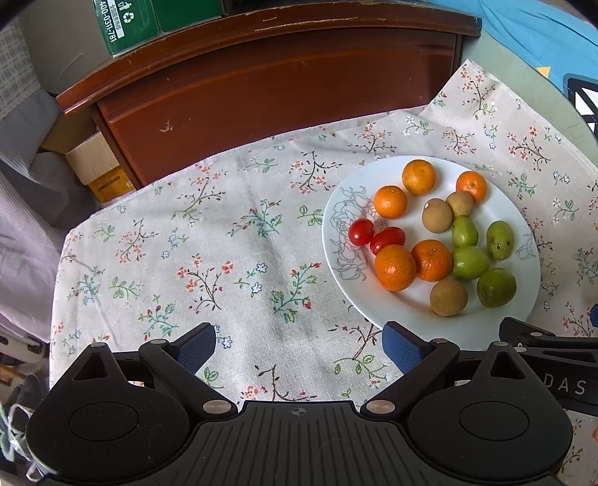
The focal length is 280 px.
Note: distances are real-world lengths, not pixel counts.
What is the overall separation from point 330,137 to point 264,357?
25.6 cm

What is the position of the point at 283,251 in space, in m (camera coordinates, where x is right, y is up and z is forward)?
(-0.014, 0.006, 0.235)

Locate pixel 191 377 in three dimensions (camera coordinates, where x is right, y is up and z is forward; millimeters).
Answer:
(-32, -35, 73)

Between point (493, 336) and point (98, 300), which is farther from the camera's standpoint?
point (98, 300)

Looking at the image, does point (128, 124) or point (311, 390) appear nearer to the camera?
point (311, 390)

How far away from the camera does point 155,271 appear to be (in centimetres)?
23.8

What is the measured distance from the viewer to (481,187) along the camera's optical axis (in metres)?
0.216

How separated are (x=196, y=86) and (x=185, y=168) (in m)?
0.103

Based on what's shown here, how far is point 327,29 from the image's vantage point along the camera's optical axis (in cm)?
20.7

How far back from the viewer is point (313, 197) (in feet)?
0.863

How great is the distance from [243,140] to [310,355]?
0.244 meters

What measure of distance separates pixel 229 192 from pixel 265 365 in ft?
0.584

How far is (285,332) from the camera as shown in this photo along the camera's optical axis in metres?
0.196

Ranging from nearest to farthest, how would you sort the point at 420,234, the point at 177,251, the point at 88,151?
the point at 420,234
the point at 177,251
the point at 88,151

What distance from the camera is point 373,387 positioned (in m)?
0.168

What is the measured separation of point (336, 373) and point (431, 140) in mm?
286

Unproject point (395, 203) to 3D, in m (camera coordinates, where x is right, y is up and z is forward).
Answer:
(0.079, 0.045, 0.219)

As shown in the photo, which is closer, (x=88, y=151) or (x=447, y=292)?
(x=447, y=292)

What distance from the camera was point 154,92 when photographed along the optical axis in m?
0.213

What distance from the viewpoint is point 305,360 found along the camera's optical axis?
0.606 feet

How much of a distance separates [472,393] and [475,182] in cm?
22.5

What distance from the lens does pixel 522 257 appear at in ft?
0.630

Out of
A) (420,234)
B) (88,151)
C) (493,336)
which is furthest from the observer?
(88,151)
